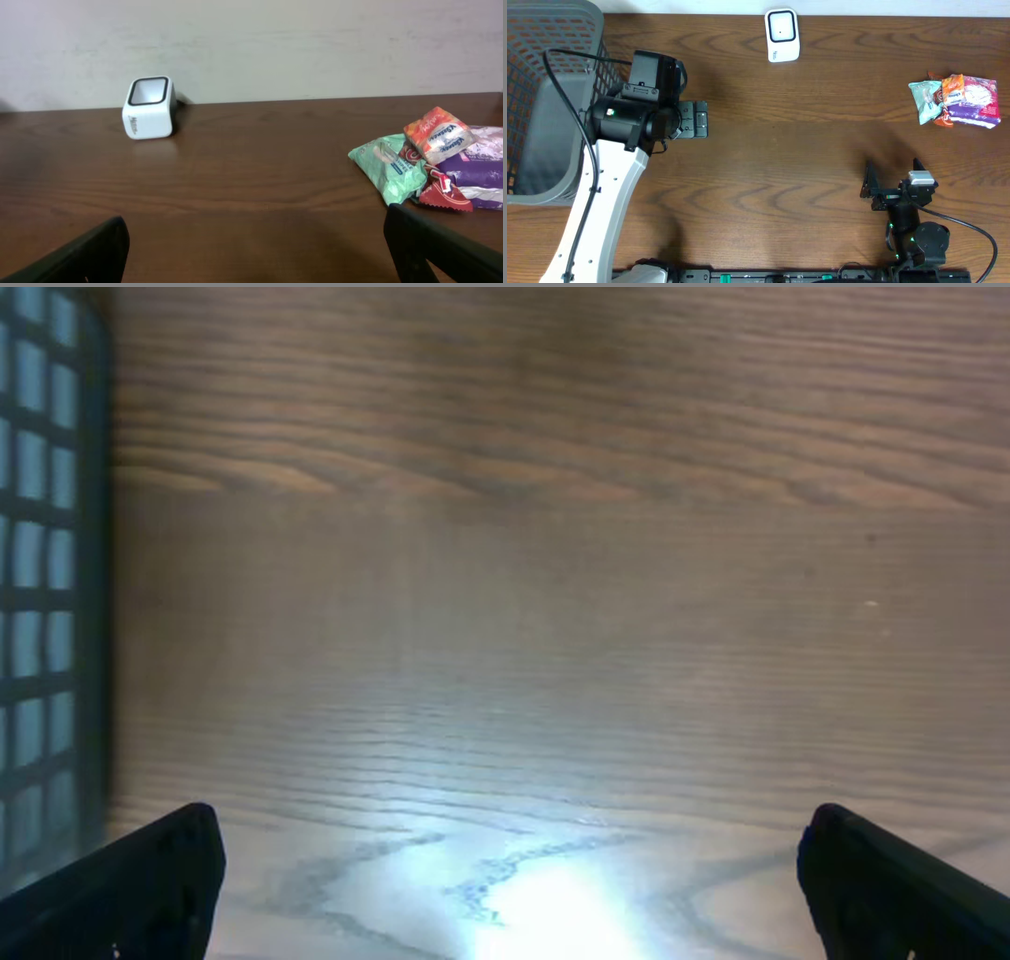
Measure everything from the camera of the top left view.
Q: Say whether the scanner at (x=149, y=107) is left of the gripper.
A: Yep.
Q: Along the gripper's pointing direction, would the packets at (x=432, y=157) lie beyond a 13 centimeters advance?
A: Yep.
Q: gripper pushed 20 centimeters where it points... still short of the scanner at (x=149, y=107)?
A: Yep.
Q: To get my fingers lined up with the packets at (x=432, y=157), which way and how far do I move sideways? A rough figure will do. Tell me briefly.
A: Measured left/right from the fingertips, the packets at (x=432, y=157) sits 22 centimeters to the right.
